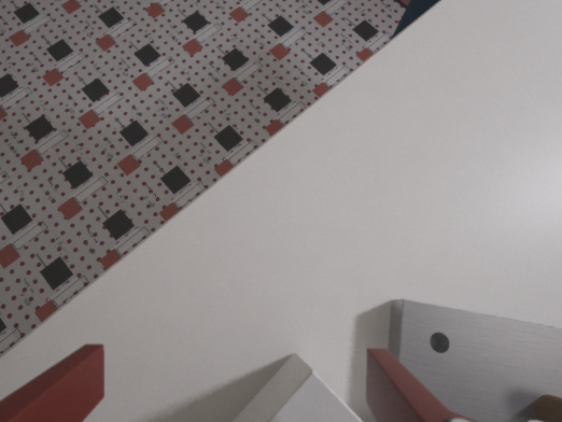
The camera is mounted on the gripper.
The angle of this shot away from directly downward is 18 deg.
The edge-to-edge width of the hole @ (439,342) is 1.0 cm.
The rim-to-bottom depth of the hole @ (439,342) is 0.9 cm.
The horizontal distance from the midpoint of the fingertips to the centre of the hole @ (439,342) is 10.5 cm.
